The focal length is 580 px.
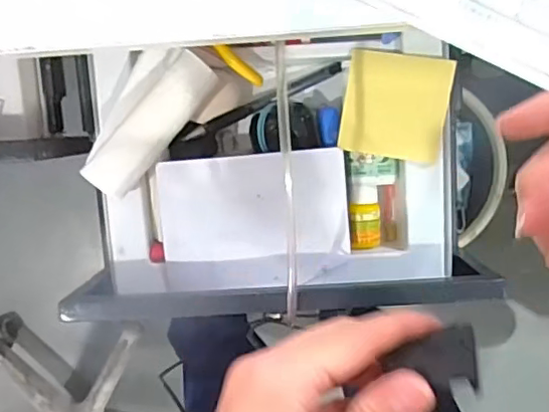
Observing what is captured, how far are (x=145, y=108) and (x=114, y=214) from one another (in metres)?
0.09

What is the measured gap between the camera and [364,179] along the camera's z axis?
0.45m

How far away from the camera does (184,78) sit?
407mm

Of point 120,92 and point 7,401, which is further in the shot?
point 7,401

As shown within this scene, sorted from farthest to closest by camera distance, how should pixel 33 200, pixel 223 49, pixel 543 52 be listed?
1. pixel 33 200
2. pixel 223 49
3. pixel 543 52

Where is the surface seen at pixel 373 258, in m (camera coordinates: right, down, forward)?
(0.077, 0.041, 0.447)

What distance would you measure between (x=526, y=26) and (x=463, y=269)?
225 millimetres

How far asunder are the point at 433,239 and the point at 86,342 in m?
0.98

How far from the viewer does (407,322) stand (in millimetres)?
241

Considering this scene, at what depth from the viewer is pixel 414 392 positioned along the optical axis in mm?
218

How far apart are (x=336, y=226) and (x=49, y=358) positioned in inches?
38.64

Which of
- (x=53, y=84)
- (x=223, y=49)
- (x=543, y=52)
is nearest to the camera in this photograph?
(x=543, y=52)

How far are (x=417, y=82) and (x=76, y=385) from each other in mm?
1072

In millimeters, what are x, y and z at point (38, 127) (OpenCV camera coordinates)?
(-185, -62, 453)

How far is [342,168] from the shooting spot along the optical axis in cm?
44.6

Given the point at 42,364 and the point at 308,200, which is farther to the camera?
the point at 42,364

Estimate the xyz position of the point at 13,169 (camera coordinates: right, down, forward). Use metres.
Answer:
(-0.509, -0.072, 1.127)

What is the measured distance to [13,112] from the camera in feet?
1.45

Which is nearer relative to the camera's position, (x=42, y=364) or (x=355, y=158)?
(x=355, y=158)

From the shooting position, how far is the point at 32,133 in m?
0.45

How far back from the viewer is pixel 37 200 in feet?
3.78

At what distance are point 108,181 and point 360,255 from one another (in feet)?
0.65

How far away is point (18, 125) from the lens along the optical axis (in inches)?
17.53
